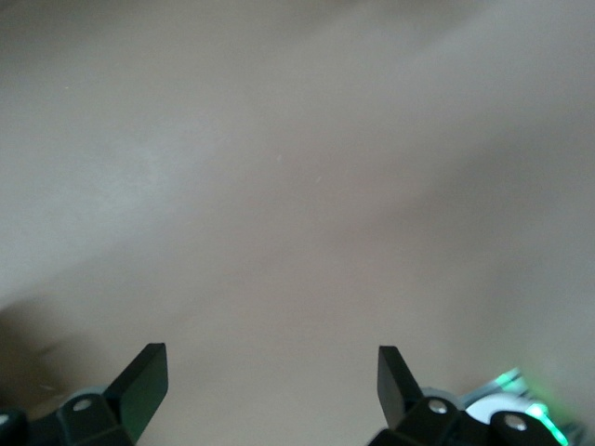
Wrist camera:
Operator: I'd like the distance from the camera to point (280, 354).
Robot: It's about 60.9 centimetres away.
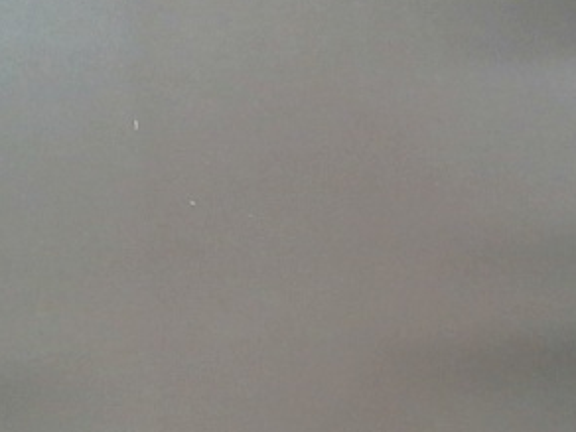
Operator: I'd like the distance from the camera to point (294, 85).
Robot: It's about 53.8 centimetres away.
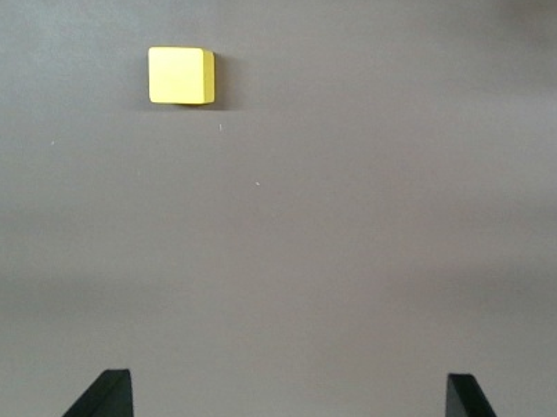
Operator: I'd like the distance from the camera to point (525, 100).
Robot: It's about 51.0 centimetres away.
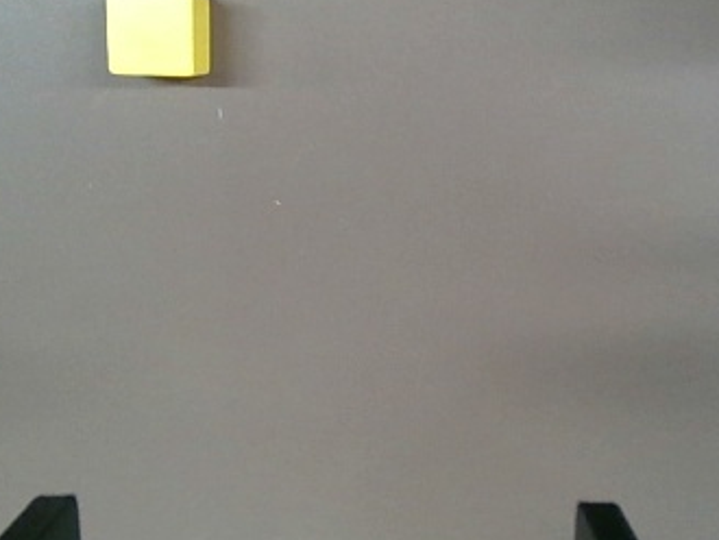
Operator: I'd like the distance from the camera to point (371, 221).
Robot: It's about 55.1 centimetres away.
